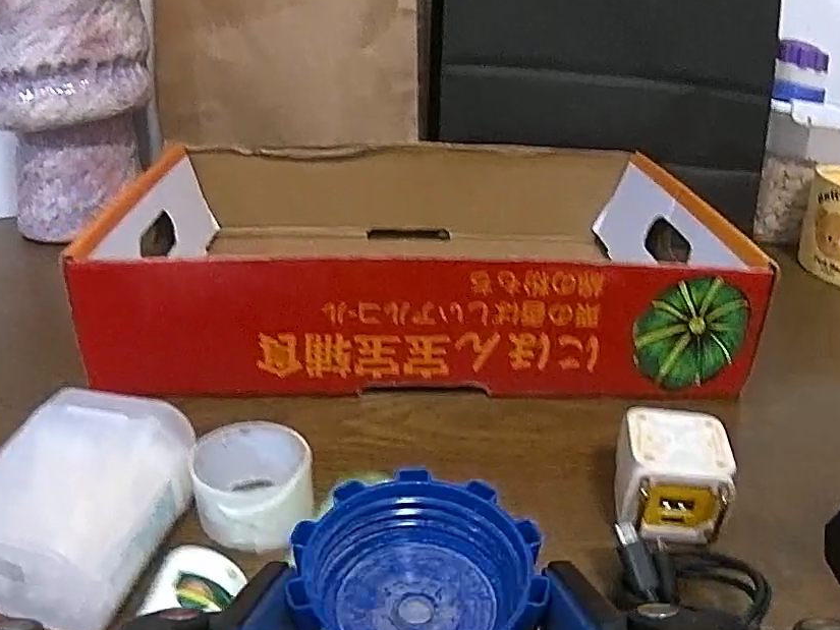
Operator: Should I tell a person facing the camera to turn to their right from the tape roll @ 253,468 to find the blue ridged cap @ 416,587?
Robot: No
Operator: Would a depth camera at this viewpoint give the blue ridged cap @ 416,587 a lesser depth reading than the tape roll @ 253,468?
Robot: Yes
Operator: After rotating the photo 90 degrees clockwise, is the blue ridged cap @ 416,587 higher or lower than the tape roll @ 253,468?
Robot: Lower
